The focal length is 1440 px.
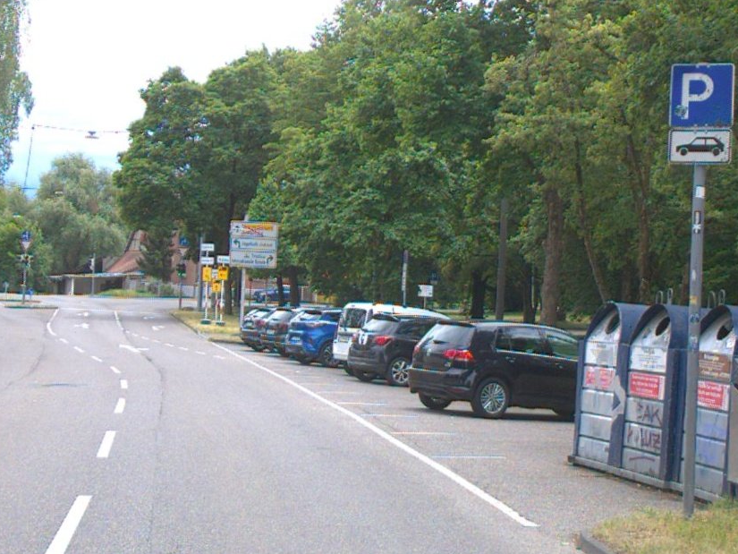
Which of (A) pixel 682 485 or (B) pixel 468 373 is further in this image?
(B) pixel 468 373

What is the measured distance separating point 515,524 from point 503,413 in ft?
38.3

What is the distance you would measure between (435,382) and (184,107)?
5945cm

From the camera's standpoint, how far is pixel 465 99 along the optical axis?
111ft

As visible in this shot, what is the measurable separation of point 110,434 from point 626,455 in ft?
21.9

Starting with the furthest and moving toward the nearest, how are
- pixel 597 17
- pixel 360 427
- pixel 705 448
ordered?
pixel 597 17 > pixel 360 427 > pixel 705 448

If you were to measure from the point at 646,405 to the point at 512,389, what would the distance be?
840cm

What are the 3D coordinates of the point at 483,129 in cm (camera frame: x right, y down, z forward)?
(272, -336, 3474)

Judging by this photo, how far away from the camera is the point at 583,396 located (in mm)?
15301

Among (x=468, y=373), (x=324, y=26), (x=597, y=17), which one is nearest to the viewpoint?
(x=468, y=373)

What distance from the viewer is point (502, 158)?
3613 cm

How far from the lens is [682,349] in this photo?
43.9 ft

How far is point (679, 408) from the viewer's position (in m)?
13.4

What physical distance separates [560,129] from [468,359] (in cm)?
753

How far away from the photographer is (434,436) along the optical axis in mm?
17924

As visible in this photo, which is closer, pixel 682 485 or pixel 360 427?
pixel 682 485

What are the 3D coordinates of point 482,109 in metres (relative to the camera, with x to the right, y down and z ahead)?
(2.66, -3.73, 34.00)

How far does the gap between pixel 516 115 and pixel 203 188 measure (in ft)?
150

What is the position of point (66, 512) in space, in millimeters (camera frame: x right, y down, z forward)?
(-2320, 1719, 10973)

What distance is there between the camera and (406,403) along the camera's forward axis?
24.5m

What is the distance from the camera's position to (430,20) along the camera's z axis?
3643 cm

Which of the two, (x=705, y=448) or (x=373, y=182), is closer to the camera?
(x=705, y=448)

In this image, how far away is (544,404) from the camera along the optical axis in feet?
74.1
